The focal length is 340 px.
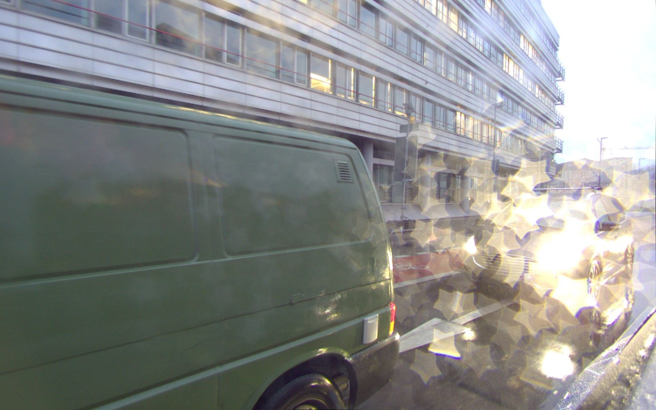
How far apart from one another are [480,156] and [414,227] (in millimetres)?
13567

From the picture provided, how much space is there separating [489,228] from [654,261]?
6149 mm

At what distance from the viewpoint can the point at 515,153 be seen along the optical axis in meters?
31.1

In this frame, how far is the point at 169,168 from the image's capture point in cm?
137

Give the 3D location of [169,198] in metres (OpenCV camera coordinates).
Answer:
(-0.60, -0.01, 1.33)

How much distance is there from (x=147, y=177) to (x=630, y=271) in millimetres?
8824

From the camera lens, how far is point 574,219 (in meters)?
6.29

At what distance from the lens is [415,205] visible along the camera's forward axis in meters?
21.4

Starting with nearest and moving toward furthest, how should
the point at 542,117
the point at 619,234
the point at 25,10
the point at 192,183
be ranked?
1. the point at 25,10
2. the point at 192,183
3. the point at 619,234
4. the point at 542,117

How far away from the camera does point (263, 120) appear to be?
1769mm

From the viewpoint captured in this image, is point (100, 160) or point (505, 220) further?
point (505, 220)

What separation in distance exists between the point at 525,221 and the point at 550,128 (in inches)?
1643

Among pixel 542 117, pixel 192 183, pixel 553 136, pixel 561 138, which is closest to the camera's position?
pixel 192 183

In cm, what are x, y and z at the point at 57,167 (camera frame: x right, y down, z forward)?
(-79, -10, 101)

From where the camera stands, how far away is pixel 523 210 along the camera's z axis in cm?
726

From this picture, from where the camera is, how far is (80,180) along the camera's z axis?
1.04 meters

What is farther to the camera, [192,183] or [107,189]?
[192,183]

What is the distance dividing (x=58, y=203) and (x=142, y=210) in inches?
9.7

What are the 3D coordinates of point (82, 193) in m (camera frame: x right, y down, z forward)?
(-0.73, -0.02, 1.03)

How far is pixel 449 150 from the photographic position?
22384 mm

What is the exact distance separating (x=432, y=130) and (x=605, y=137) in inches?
1237

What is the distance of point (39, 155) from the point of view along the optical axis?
109 centimetres

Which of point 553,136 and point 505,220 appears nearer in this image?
point 505,220
